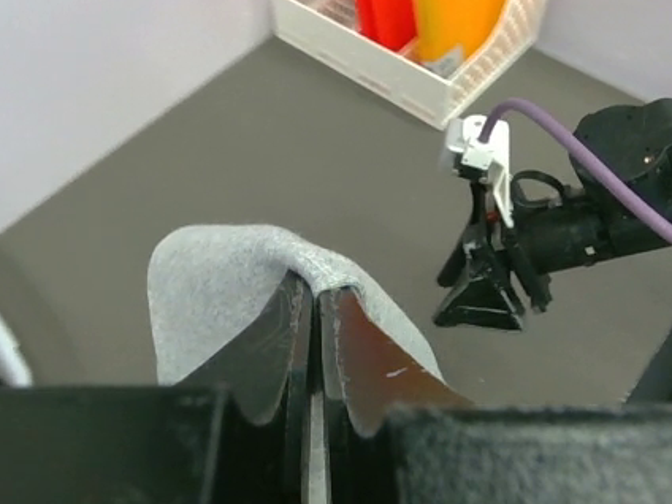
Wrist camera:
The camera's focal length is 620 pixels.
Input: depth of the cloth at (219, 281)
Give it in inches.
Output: Its depth is about 6.4 in.
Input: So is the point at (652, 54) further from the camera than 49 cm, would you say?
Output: Yes
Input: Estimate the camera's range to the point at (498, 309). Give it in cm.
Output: It's about 49.3 cm away.
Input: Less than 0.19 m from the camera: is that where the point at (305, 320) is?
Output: Yes
